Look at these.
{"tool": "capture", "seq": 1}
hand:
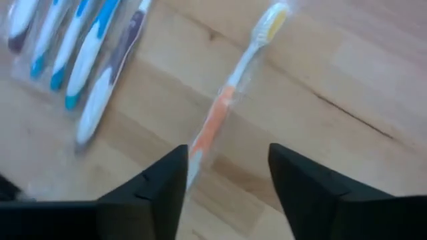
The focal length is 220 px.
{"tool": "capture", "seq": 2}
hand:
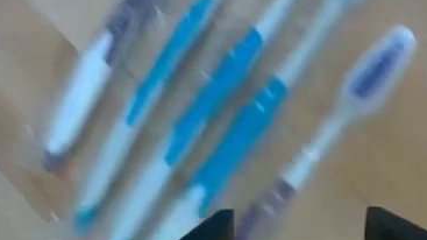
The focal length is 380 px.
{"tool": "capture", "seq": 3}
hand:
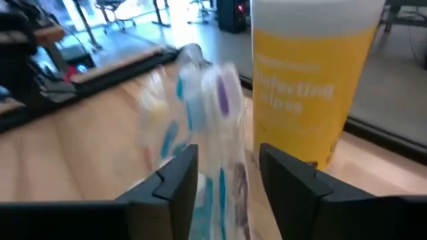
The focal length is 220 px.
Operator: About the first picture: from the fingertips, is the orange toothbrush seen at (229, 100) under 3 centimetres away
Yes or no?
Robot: no
